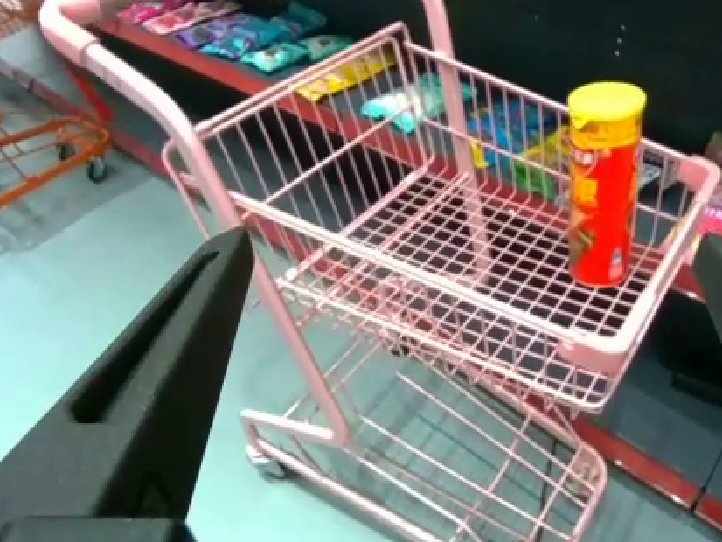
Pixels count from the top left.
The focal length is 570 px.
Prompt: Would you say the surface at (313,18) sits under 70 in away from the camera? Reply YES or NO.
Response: YES.

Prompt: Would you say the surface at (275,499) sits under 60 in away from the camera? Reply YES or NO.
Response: YES.

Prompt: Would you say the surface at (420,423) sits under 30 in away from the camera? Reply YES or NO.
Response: NO.

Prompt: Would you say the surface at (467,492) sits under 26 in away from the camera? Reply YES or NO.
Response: NO.

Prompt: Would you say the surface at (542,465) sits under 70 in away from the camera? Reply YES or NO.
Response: YES.

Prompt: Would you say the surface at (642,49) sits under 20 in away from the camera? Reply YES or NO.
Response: NO.

